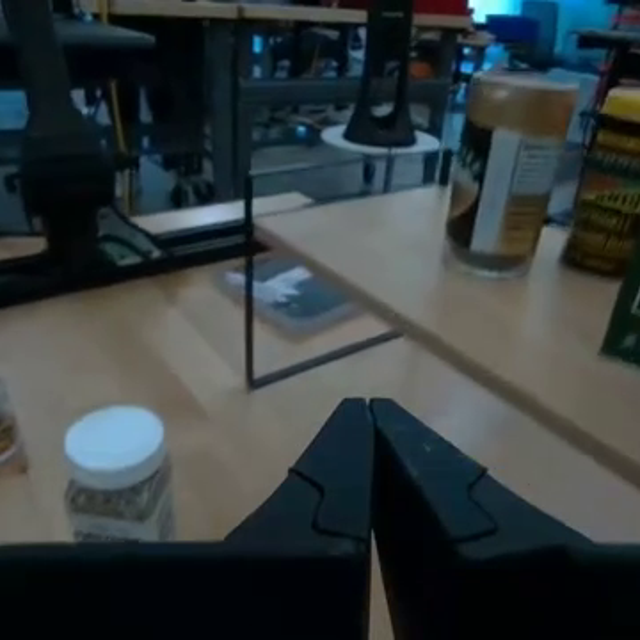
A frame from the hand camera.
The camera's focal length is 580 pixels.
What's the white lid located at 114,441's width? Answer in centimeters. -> approximately 4.2 centimeters
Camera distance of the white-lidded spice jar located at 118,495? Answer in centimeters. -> approximately 26.3 centimeters
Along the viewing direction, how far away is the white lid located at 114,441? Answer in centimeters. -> approximately 26.7 centimeters
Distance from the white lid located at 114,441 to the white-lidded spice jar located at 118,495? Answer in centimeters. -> approximately 2.4 centimeters
